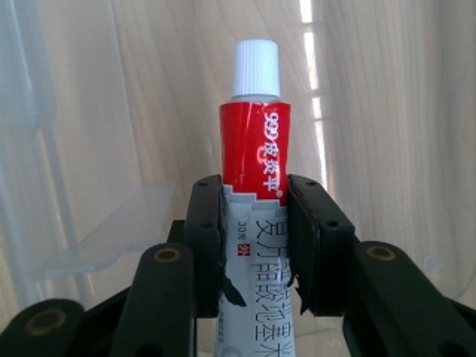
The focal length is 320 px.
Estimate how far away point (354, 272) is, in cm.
6.8
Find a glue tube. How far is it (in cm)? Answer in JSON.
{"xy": [255, 327], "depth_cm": 8.7}
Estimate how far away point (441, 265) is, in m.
0.18
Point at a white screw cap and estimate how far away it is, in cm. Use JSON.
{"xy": [256, 78], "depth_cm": 8.4}
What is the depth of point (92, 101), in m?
0.15
